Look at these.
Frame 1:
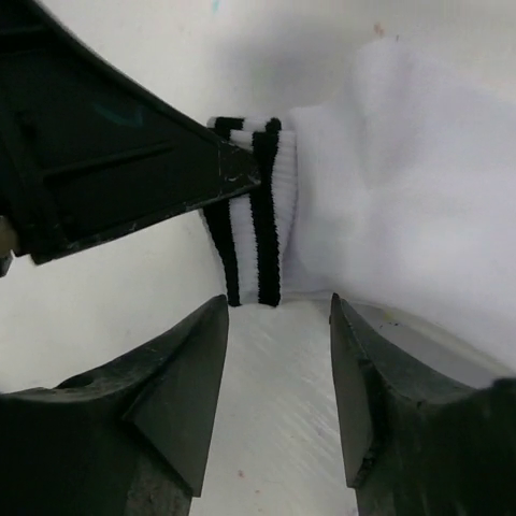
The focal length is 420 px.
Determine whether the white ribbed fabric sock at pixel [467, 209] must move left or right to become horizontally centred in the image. left
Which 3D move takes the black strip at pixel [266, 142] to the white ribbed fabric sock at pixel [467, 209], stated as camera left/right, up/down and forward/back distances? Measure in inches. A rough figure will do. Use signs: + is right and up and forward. (+3, -1, -1)
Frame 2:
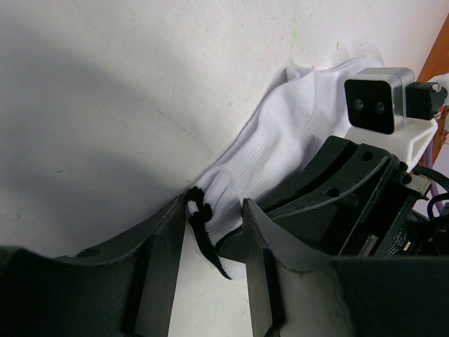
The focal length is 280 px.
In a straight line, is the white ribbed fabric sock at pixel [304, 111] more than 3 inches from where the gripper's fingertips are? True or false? True
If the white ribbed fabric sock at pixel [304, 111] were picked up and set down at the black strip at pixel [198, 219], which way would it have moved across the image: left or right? left
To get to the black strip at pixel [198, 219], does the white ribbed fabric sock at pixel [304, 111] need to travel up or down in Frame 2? down
